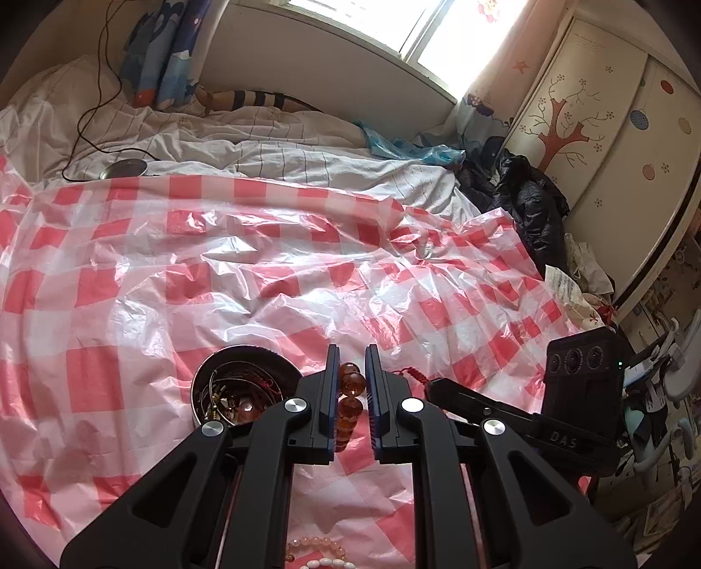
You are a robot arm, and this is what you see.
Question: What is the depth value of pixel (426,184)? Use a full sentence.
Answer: Pixel (426,184) sits 0.817 m from the camera.

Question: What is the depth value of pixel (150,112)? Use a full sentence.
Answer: Pixel (150,112) sits 0.422 m from the camera.

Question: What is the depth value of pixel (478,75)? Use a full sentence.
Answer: Pixel (478,75) sits 0.889 m from the camera.

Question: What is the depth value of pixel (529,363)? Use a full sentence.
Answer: Pixel (529,363) sits 0.376 m from the camera.

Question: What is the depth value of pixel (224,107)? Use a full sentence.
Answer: Pixel (224,107) sits 0.620 m from the camera.

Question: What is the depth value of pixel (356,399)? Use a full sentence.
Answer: Pixel (356,399) sits 0.115 m from the camera.

